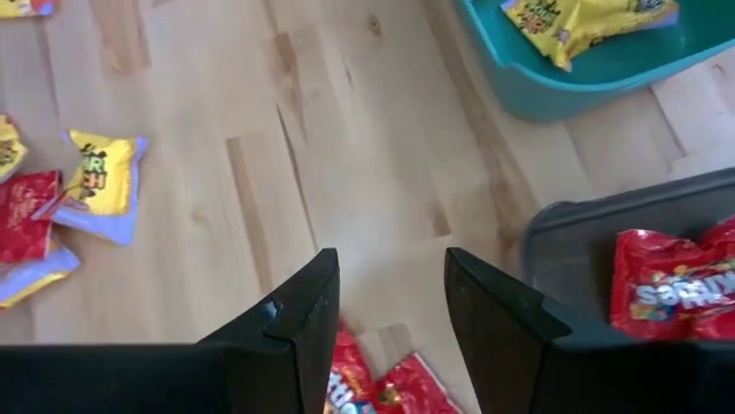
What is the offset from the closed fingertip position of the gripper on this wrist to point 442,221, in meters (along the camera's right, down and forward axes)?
(0.038, -0.008, 0.127)

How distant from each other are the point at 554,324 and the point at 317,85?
23.4cm

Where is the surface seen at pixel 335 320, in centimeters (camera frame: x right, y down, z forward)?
(-0.7, 2.9, 9.4)

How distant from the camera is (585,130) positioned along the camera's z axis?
0.753 feet

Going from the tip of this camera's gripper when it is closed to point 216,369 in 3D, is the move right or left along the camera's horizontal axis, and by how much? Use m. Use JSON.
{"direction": "left", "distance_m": 0.024}

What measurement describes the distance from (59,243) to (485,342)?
308 mm

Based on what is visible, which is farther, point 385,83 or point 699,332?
point 385,83

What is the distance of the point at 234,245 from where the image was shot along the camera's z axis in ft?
0.841

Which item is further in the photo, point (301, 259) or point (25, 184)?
point (25, 184)

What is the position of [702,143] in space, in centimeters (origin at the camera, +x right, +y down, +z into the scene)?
(19.9, -3.7, 21.8)

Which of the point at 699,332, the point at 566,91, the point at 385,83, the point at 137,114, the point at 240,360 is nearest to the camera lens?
the point at 240,360

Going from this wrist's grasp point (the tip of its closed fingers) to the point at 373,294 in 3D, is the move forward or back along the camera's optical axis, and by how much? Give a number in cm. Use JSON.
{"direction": "forward", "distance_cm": 12.8}

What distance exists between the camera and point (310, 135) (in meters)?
0.258

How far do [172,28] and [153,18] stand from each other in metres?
0.021

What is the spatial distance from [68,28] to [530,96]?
0.360 meters

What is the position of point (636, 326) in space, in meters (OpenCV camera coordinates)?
(0.149, 0.066, 0.203)

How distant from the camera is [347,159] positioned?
0.252 m

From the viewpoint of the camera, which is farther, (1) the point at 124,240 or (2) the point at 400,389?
(1) the point at 124,240

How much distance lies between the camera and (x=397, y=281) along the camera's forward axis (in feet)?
0.774

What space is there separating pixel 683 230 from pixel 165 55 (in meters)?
0.369

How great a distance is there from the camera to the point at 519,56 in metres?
0.238

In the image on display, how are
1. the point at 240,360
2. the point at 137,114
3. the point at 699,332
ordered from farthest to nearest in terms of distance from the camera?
the point at 137,114 → the point at 699,332 → the point at 240,360

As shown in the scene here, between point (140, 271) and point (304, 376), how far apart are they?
0.828 feet

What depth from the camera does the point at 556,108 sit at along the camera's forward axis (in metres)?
0.196

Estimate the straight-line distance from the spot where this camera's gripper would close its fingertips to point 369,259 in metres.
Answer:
0.133

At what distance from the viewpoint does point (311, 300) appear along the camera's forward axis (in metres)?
0.072

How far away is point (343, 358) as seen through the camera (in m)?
0.227
